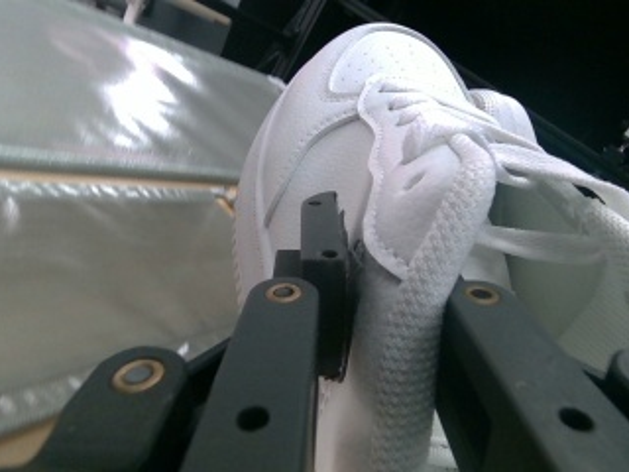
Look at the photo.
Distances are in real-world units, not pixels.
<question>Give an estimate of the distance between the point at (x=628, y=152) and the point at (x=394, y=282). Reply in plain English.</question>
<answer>As the crow flies, the point at (x=628, y=152) to the point at (x=394, y=282) is 1.414 m.</answer>
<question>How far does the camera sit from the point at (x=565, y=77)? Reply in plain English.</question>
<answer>Measured from the camera, the point at (x=565, y=77) is 1.333 m away.</answer>
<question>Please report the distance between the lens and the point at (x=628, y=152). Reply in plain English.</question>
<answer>The depth at the point at (x=628, y=152) is 1.168 m.</answer>
